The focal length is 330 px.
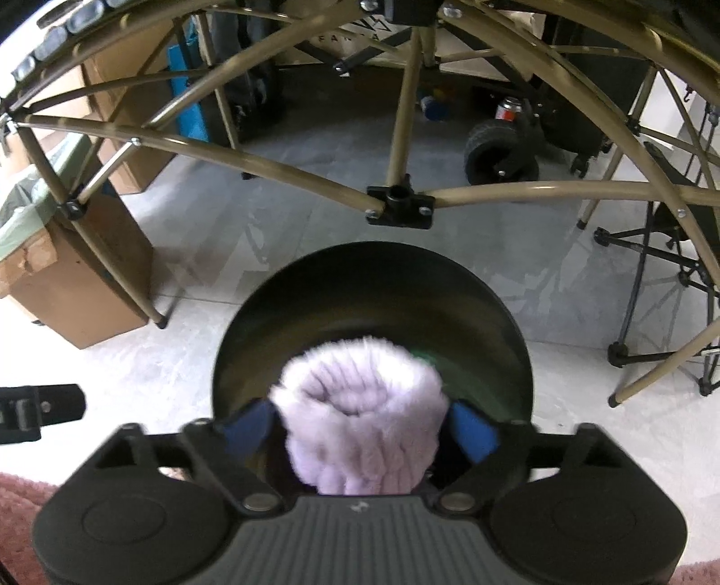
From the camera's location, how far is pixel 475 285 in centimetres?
24.2

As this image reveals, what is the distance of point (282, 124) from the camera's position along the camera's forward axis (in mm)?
868

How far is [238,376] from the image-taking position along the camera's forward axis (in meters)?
0.23

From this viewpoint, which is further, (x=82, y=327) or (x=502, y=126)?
(x=502, y=126)

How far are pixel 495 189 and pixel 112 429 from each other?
65.0cm

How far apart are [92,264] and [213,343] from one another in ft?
0.82

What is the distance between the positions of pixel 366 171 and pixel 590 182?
2.066 ft

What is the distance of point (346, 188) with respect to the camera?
0.22m

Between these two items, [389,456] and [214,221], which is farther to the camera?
[214,221]

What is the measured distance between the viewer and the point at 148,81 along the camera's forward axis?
1.041ft

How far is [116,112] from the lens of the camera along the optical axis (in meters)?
0.30

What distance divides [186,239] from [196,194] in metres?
0.16

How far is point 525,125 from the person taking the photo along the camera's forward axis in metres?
0.52

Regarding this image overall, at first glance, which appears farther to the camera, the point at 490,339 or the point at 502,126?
the point at 502,126

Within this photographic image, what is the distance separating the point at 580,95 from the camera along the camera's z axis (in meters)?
0.11

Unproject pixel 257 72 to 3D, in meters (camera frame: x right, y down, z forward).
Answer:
(-0.220, -0.527, 0.528)

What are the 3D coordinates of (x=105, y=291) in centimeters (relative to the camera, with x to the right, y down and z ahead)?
(-42.6, -5.4, 43.4)
